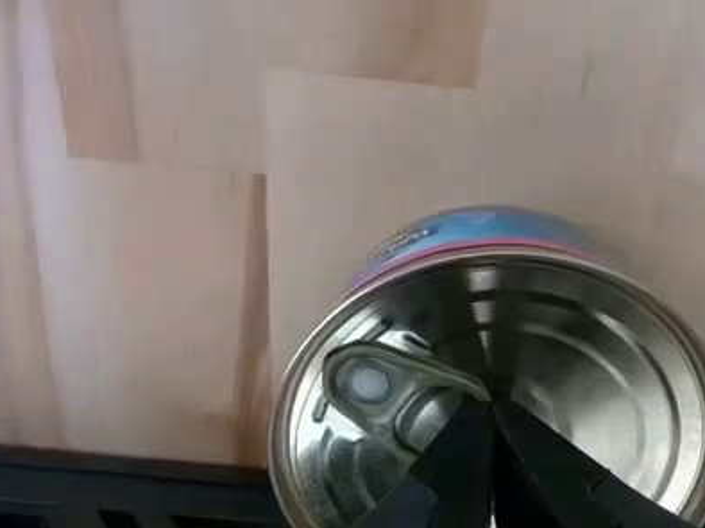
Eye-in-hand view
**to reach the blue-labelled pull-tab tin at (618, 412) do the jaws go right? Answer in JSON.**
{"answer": true}

